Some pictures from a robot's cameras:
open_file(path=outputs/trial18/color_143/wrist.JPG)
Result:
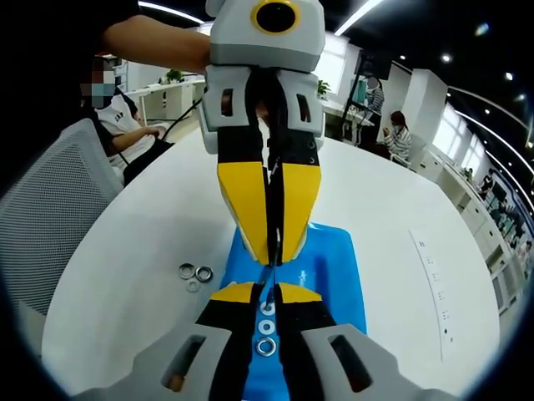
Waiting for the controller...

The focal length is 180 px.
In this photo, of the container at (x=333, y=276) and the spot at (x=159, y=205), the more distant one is the spot at (x=159, y=205).
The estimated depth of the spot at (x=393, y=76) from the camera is 2438 mm.
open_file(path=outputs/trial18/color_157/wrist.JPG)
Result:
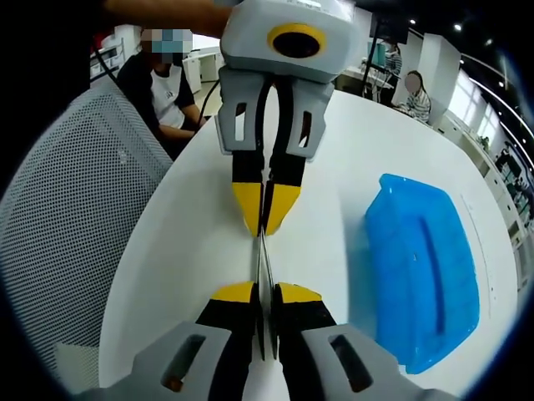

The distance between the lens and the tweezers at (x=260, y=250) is 143 mm.
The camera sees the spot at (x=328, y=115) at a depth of 334 mm.
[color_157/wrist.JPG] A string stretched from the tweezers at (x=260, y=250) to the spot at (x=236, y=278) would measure 31 mm.
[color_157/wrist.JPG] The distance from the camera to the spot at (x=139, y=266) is 122 mm.
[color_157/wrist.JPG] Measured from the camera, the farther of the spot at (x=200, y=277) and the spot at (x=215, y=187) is the spot at (x=215, y=187).
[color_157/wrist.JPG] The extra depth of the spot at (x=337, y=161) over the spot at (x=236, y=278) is 100 mm.
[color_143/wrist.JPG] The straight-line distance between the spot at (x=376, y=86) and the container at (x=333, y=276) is 2067 mm.
